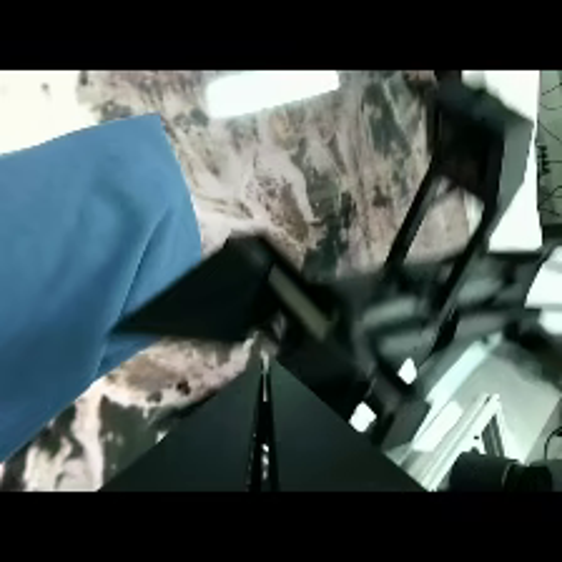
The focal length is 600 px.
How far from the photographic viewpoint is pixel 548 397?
3.738 feet

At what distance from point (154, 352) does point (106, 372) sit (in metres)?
0.05

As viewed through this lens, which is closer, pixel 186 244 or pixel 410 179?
pixel 186 244

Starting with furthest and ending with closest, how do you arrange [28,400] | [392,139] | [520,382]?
1. [520,382]
2. [392,139]
3. [28,400]

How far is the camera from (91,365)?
0.42m

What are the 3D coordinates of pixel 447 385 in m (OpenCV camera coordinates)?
(0.263, 0.134, 0.854)

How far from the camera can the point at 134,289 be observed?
17.73 inches

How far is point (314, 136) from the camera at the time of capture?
0.64m

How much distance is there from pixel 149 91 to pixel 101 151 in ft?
0.27

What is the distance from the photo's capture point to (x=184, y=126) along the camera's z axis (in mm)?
512

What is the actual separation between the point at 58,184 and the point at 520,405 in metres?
0.90

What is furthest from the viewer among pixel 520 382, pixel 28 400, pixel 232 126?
pixel 520 382

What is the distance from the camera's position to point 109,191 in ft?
1.42

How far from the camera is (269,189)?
0.59 metres

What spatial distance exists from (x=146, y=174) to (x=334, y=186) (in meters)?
0.27

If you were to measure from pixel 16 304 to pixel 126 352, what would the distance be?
0.09 metres

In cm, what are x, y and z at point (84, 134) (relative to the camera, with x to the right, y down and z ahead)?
(-12.7, -11.1, 42.9)

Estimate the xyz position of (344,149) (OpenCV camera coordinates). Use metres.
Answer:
(0.094, -0.160, 0.683)

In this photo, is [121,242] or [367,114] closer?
[121,242]

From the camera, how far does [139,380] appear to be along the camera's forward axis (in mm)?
469

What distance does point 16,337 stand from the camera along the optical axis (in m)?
0.39

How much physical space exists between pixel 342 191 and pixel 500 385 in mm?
504

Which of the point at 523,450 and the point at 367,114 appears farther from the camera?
the point at 523,450
